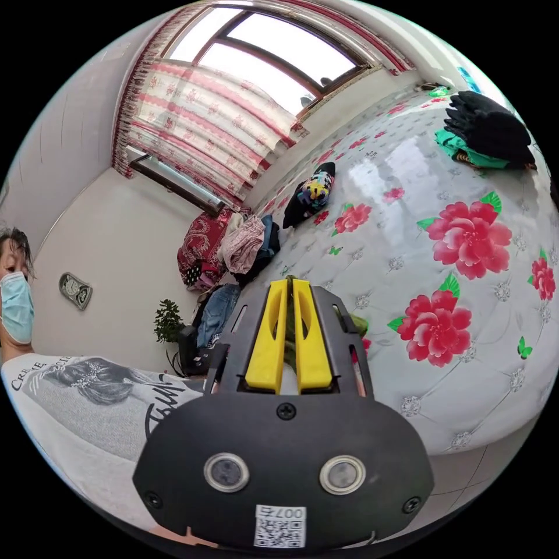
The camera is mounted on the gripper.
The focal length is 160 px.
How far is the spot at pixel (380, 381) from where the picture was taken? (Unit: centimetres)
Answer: 26.6 centimetres
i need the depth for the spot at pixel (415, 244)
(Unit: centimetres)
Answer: 33.5 centimetres
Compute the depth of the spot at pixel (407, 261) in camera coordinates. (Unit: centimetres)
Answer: 33.9 centimetres
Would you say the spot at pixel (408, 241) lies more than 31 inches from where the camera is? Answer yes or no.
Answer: no
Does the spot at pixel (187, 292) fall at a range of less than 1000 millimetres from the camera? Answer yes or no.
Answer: no
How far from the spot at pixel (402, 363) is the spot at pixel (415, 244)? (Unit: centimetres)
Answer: 29.9 centimetres
